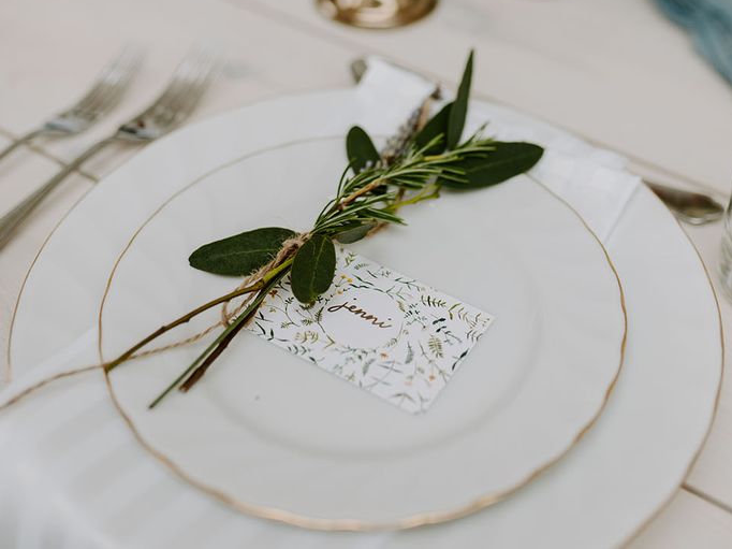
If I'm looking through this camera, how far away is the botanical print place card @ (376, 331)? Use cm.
50 cm.
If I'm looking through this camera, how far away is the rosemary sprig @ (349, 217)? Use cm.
53 cm.
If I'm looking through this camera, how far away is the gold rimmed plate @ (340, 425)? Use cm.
47 cm.
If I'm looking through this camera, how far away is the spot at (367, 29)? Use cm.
76 cm.
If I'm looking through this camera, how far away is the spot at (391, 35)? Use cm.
76 cm.
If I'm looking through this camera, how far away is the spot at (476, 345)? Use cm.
50 cm.
